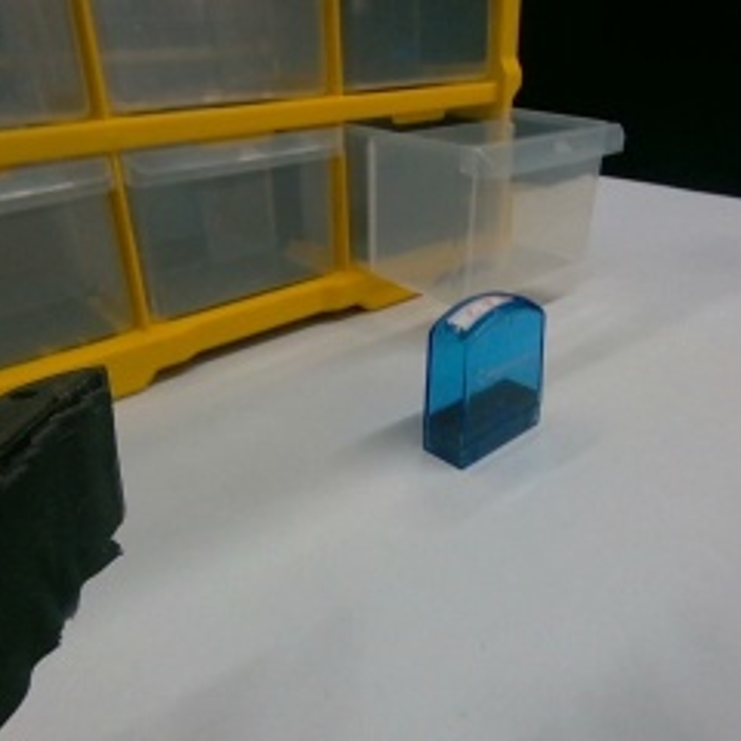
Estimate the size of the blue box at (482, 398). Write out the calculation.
True size: about 6.4 cm
Edge pixels: (480, 459), (488, 296)
Size in the image = sqrt((488 - 480)^2 + (459 - 296)^2) = 163 px
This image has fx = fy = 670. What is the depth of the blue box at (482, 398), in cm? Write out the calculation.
Distance from the camera = focal length * true size / size in the image = 670 * 6.4 / 163 = 26.3 cm
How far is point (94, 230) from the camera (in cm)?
29.2
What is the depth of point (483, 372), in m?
0.250
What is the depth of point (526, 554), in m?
0.220
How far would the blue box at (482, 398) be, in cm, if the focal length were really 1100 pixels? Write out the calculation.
Distance from the camera = focal length * true size / size in the image = 1100 * 6.4 / 163 = 43.2 cm
